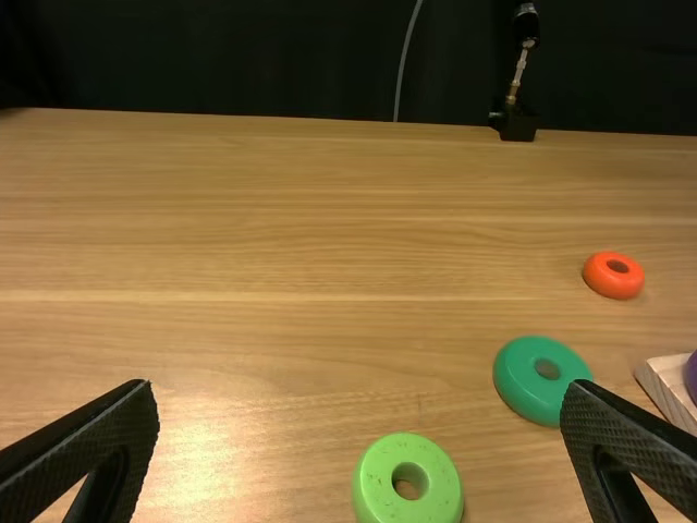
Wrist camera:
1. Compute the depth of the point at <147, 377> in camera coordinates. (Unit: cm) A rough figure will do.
Around 25 cm.
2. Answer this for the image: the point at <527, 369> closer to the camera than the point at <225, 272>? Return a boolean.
True
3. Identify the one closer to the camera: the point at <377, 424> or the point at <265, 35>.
The point at <377, 424>.
